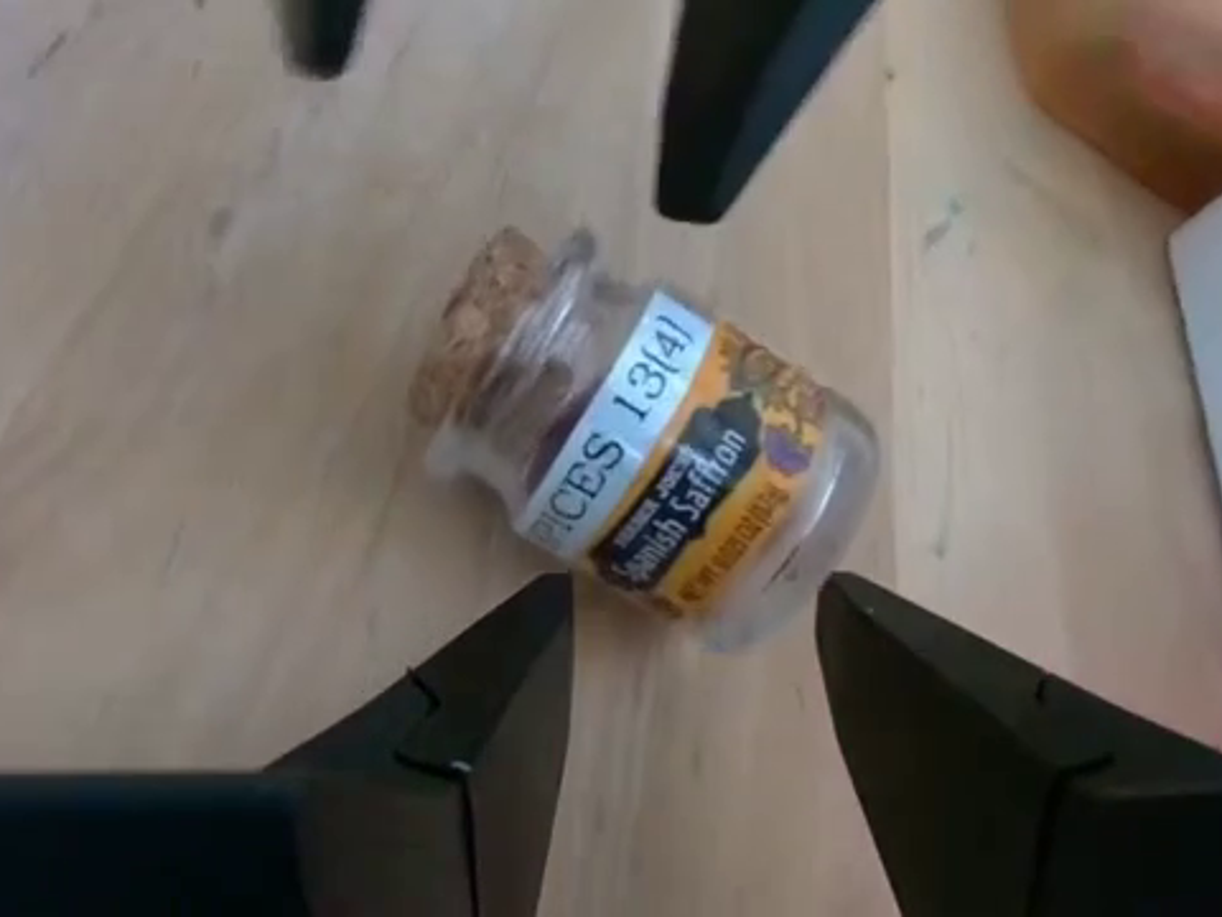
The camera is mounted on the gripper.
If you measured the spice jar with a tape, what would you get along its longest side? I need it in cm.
Roughly 6.0 cm.
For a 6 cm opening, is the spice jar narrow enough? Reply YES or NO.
YES.
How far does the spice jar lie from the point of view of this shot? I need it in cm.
10.0 cm.
